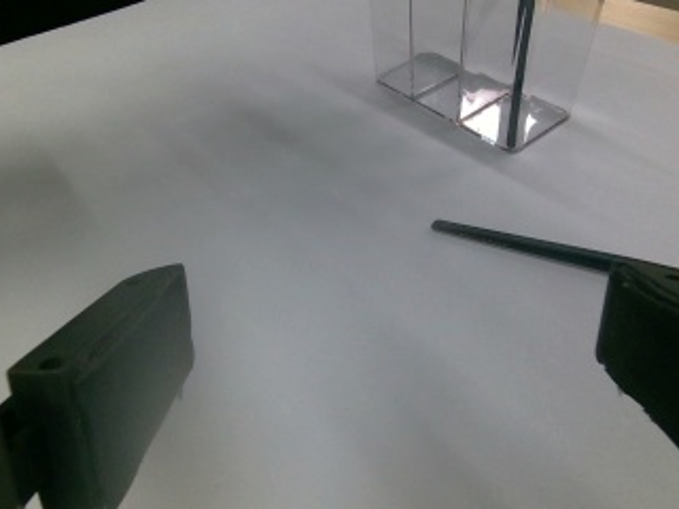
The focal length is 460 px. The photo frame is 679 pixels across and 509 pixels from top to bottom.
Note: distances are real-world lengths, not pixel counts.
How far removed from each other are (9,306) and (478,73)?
273 mm

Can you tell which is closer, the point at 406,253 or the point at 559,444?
the point at 559,444

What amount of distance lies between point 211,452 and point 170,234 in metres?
0.13

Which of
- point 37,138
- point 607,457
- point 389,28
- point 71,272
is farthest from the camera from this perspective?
point 37,138

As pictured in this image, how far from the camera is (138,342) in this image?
0.245 feet

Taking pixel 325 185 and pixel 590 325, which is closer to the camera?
pixel 590 325

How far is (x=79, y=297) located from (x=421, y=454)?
0.18 metres

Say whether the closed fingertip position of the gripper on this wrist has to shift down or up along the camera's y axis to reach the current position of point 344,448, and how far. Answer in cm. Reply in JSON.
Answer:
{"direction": "down", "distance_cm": 6.5}

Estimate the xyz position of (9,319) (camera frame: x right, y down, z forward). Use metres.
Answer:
(-0.162, 0.032, 0.230)

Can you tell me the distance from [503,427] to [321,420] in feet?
0.22

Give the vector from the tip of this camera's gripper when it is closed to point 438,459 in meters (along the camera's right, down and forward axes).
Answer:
(0.022, 0.066, 0.049)

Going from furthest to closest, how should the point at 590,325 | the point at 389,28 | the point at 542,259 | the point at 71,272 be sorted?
the point at 389,28 → the point at 71,272 → the point at 542,259 → the point at 590,325

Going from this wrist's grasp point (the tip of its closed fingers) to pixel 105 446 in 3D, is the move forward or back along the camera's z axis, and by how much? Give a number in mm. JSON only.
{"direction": "back", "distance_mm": 46}

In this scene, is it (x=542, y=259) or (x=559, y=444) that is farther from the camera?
(x=542, y=259)

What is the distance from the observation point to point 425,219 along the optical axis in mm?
237

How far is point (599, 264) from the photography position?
0.20 meters

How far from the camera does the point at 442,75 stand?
10.69 inches

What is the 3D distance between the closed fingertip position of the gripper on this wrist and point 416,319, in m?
0.09

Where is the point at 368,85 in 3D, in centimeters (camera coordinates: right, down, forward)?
(2.1, -12.2, 33.1)

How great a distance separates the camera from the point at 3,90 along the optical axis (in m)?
0.41

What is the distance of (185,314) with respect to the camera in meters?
0.09

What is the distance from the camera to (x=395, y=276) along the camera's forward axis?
0.709 feet

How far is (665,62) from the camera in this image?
303 mm

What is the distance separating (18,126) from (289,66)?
0.21 m

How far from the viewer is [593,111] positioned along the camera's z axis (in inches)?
10.97

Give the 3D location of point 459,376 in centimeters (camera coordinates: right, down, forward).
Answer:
(4.7, 4.8, 18.0)

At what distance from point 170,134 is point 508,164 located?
22.4 centimetres
